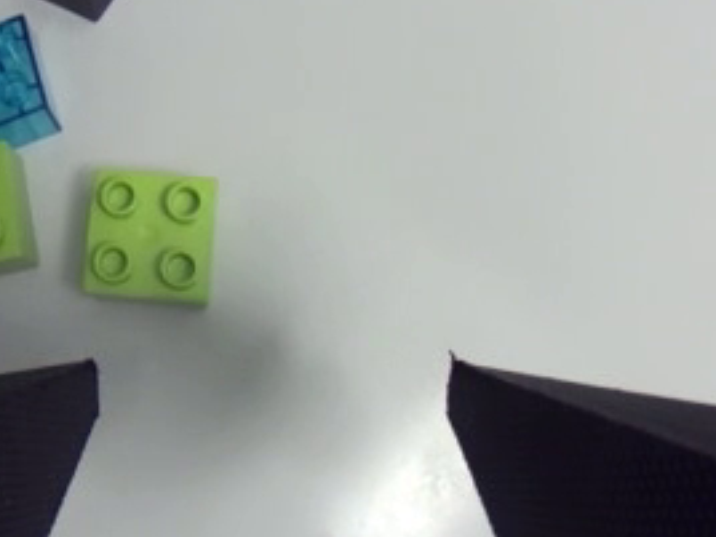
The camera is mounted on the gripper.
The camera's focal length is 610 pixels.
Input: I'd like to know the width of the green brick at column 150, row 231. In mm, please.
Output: 32 mm
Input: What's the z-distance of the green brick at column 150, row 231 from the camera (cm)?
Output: 14.4 cm
